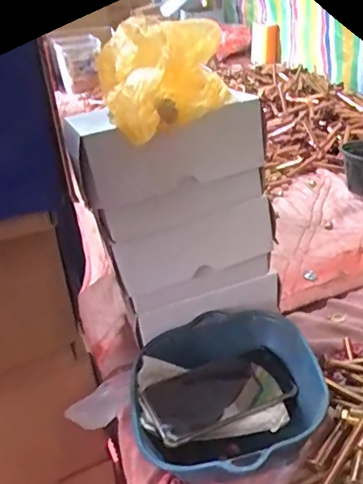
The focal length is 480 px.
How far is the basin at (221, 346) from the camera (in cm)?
51.7
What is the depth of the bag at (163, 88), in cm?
45.1
